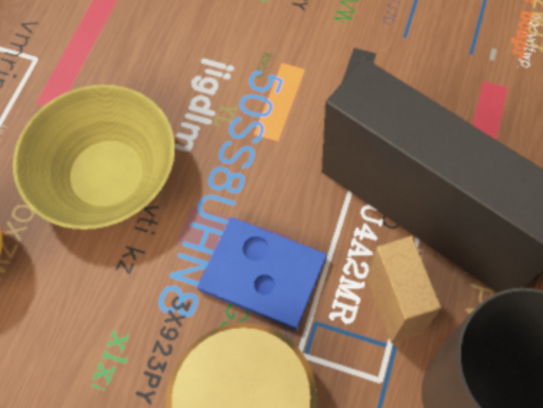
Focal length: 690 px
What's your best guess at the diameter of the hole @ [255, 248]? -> 0.7 inches
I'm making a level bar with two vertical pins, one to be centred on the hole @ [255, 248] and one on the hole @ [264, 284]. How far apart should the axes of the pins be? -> 1.0 inches
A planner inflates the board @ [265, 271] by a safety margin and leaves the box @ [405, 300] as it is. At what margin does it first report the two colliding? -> 1.2 inches
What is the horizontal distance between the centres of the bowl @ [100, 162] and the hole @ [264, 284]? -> 5.4 inches
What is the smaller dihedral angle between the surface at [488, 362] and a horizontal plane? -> 0°
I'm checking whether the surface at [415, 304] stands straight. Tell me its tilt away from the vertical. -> 89°
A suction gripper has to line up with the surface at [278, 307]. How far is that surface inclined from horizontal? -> 0°
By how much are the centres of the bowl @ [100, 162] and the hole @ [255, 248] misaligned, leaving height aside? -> 4.7 inches
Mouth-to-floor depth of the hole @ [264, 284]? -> 0.2 inches
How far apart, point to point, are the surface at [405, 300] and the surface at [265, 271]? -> 4.1 inches
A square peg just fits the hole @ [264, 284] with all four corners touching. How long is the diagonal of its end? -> 0.5 inches
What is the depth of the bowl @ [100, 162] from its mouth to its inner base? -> 1.2 inches
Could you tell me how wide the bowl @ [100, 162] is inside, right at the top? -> 3.9 inches
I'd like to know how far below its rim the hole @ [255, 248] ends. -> 0.2 inches
